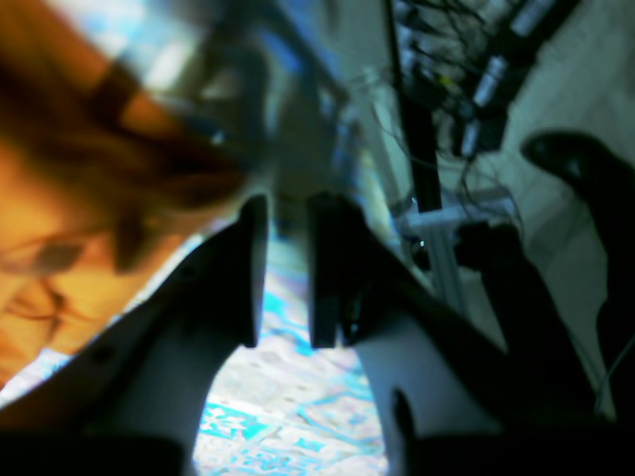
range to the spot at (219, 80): 4.1 inches
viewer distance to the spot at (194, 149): 4.4 inches
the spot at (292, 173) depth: 5.0 inches
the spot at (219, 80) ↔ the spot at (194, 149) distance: 0.9 inches
